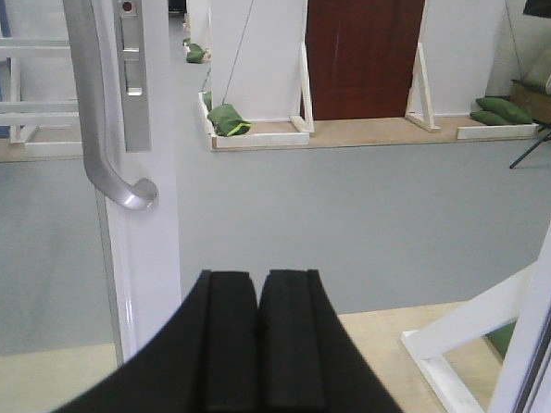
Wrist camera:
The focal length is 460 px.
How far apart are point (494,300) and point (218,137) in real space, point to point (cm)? It's about 204.9 centimetres.
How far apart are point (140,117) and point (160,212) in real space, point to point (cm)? It's about 11.3 centimetres.
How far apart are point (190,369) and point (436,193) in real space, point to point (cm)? It's about 242.2 centimetres.
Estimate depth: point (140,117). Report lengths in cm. 45.9 centimetres or so.
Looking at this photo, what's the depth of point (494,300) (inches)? The camera is 38.3 inches from point (494,300).
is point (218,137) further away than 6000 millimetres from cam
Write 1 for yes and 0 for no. 0
